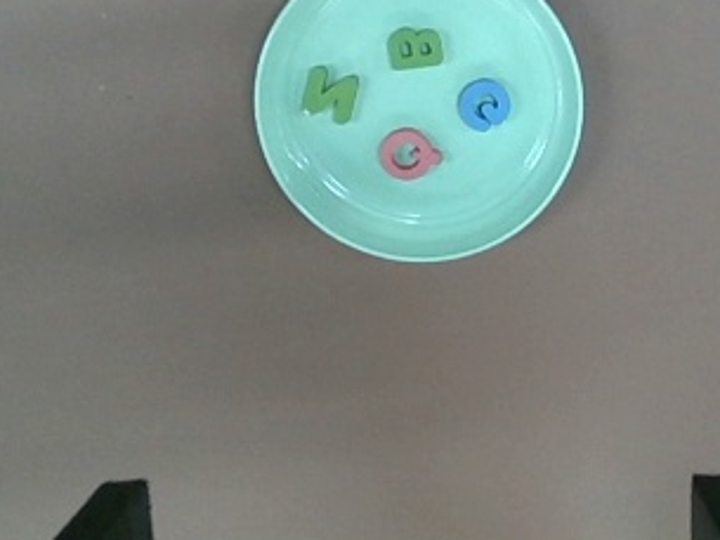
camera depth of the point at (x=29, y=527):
740 millimeters.
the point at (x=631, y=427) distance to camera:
643 millimeters.
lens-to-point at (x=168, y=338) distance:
659 millimeters.
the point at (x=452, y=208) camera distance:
586 millimeters.
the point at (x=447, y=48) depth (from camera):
548 millimeters.
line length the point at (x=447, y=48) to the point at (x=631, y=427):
299 millimeters.
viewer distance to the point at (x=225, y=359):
661 millimeters.
